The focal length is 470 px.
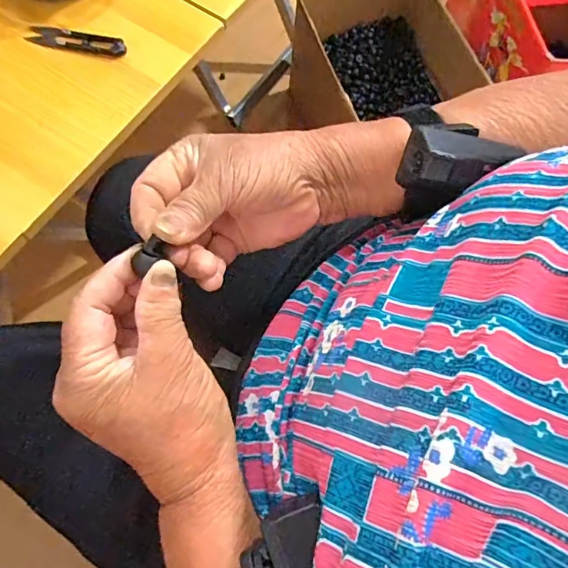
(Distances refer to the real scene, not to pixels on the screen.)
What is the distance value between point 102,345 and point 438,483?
0.17m

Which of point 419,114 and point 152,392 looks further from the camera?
point 419,114

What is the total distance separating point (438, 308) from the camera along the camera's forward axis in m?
0.20

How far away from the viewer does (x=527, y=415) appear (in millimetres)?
158

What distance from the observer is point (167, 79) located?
0.47 m

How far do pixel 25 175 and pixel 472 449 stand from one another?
16.69 inches

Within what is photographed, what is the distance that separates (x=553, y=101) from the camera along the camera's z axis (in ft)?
0.90

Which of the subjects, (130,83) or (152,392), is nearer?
(152,392)

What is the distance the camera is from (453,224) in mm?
225

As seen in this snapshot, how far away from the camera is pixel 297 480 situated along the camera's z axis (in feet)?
0.80

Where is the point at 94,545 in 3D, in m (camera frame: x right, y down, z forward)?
(-0.147, 0.203, 0.365)

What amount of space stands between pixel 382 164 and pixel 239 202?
9.0 centimetres

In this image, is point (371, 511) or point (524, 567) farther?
point (371, 511)

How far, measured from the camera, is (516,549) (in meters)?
0.13

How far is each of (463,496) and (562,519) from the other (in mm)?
31

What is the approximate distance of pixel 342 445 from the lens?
0.21m

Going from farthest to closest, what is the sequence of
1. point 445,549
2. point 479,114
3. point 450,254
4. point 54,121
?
point 54,121 → point 479,114 → point 450,254 → point 445,549

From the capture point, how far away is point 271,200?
27.3 cm

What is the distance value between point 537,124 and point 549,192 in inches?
4.12

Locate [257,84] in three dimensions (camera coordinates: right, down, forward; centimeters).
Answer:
(-6.0, -45.4, 107.2)

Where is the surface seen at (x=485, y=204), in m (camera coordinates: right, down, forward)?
(0.091, -0.036, 0.213)

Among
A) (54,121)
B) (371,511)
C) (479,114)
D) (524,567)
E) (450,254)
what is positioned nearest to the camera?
(524,567)

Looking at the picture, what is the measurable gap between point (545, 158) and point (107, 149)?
374 millimetres
